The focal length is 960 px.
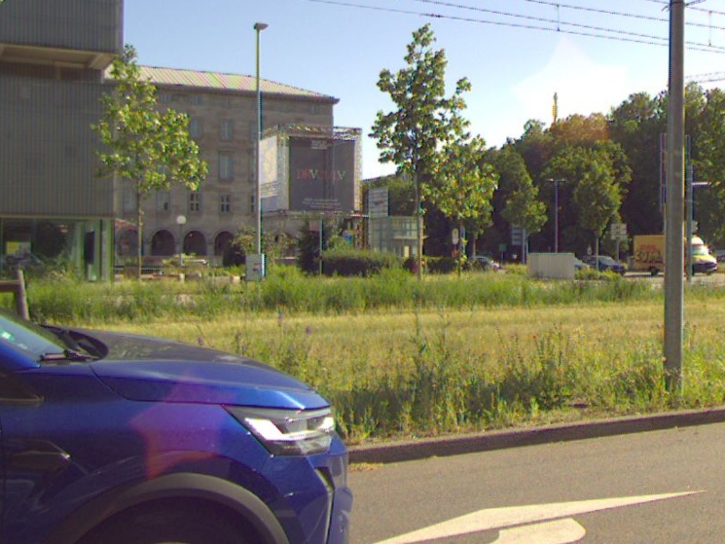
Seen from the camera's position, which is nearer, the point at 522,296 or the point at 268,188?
the point at 522,296

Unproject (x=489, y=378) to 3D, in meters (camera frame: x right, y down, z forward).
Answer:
(1.13, 0.90, 8.38)

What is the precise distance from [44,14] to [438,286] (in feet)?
74.8

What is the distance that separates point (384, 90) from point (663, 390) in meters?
13.5

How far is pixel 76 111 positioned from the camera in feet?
119

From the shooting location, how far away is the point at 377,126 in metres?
21.5

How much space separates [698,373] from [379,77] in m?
12.5

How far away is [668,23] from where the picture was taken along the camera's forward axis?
844 centimetres

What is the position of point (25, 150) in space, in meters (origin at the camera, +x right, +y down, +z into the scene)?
(-12.17, -4.26, 35.61)

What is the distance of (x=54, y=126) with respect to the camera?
118 ft

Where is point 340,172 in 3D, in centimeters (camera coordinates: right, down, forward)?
(-127, -581, 5809)

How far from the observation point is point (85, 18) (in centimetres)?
3623

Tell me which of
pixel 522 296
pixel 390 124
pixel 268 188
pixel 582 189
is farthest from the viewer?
pixel 268 188

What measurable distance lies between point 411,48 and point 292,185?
3664 cm

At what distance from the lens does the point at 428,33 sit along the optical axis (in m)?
20.4

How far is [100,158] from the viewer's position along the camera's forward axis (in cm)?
3660

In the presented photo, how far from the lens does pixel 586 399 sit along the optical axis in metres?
7.80

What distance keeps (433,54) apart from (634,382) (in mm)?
13376

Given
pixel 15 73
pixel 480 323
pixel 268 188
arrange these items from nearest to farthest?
1. pixel 480 323
2. pixel 15 73
3. pixel 268 188

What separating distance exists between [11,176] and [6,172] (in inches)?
8.7

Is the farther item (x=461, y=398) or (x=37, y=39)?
(x=37, y=39)

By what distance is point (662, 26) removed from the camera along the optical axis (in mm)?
8441

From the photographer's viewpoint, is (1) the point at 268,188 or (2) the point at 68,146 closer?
(2) the point at 68,146
